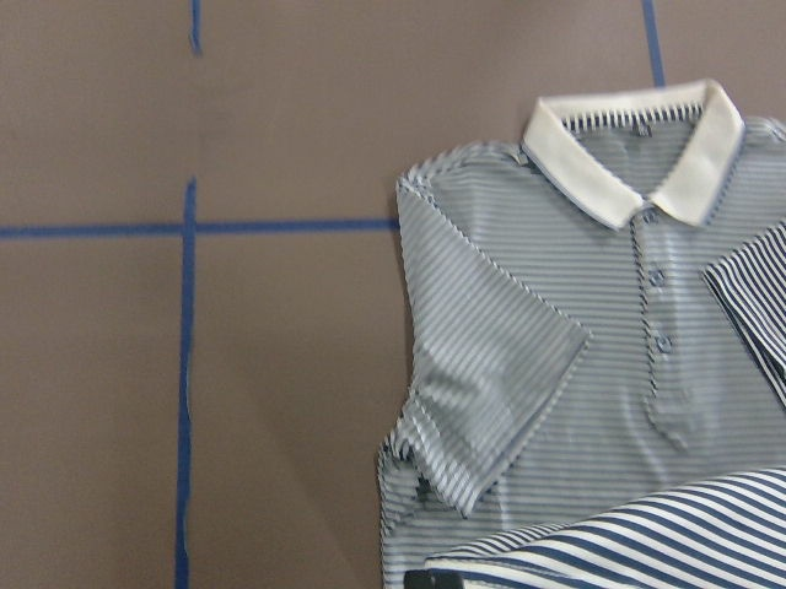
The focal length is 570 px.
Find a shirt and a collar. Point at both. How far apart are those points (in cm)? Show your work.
Shirt: pixel (587, 381), depth ≈ 44.5 cm
Collar: pixel (689, 190), depth ≈ 47.5 cm
Difference across the image ≈ 18.1 cm
Depth difference = 47.5 - 44.5 = 3.0 cm
Total distance = √(difference across the image² + depth difference²) = √(18.1² + 3.0²) = 18.3 cm
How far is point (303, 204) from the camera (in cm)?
45.7
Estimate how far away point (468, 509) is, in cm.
41.3
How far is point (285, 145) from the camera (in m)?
0.465
